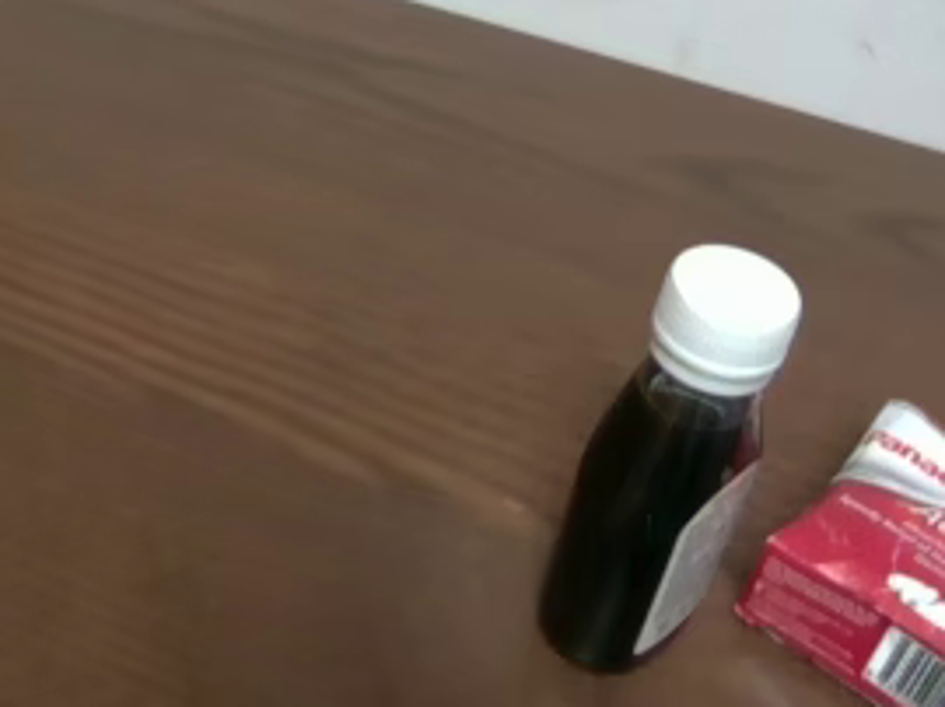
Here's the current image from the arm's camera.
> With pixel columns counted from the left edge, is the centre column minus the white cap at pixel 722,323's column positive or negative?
negative
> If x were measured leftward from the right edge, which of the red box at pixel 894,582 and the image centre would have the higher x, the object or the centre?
the centre
